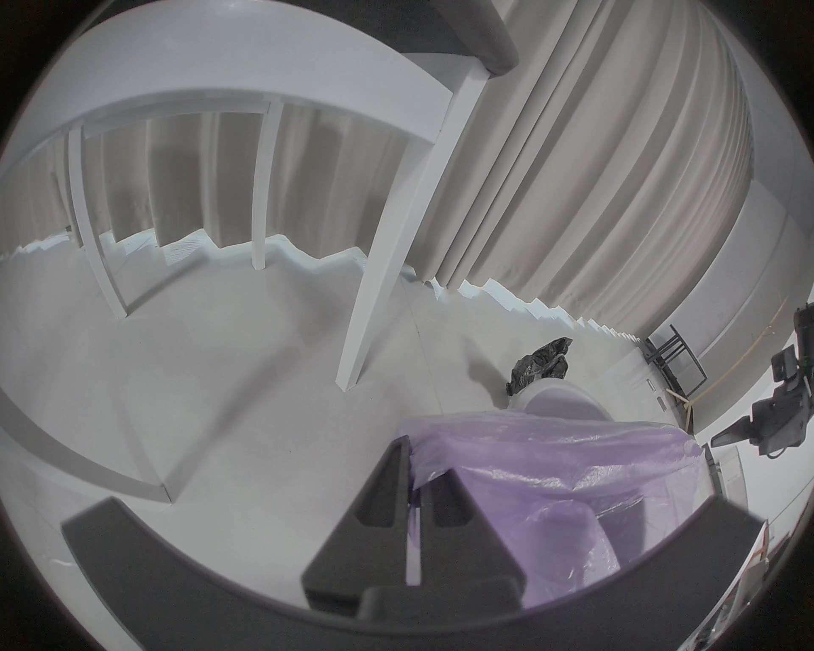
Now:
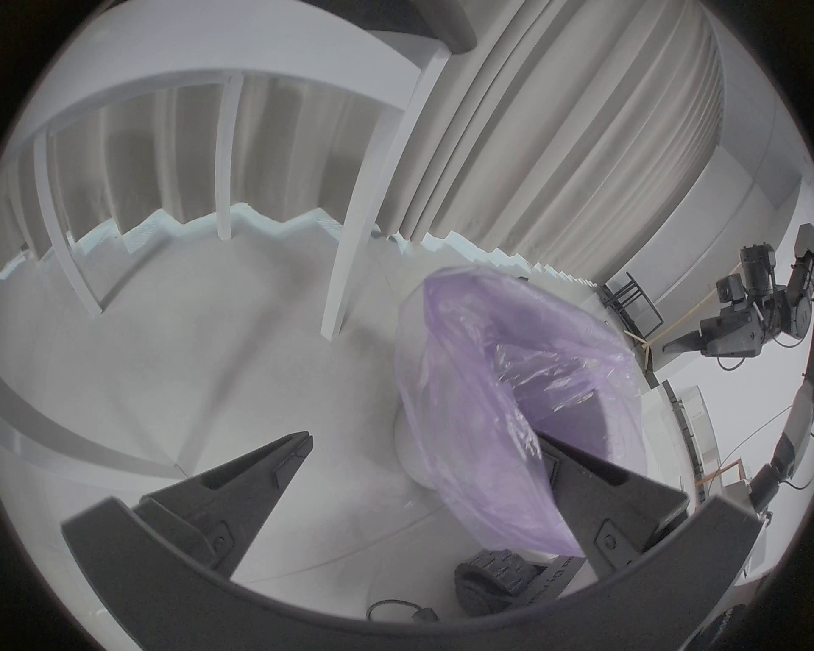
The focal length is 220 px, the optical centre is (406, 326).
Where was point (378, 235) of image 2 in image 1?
[413, 279]
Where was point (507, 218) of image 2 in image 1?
[550, 269]
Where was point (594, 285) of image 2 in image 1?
[637, 339]
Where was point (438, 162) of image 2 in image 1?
[479, 208]
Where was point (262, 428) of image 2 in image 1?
[255, 473]
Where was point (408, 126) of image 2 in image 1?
[438, 161]
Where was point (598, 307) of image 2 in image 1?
[641, 363]
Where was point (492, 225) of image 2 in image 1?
[532, 274]
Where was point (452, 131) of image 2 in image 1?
[494, 175]
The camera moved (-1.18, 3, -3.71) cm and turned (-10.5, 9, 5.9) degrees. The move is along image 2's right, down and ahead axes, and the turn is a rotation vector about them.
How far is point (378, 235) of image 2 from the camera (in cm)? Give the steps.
Same point in image 1: (413, 279)
Lens distortion: small
Corrected for the turn = (413, 279) rotated by (10.5, -9, -5.9) degrees = (370, 235)
Shift in x = 370 - 378 = -8 px, too small to triangulate
Depth by eye ≈ 66.3 cm
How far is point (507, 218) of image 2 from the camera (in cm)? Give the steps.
Same point in image 1: (550, 269)
Lens distortion: too large to triangulate
Depth by eye ≈ 76.7 cm
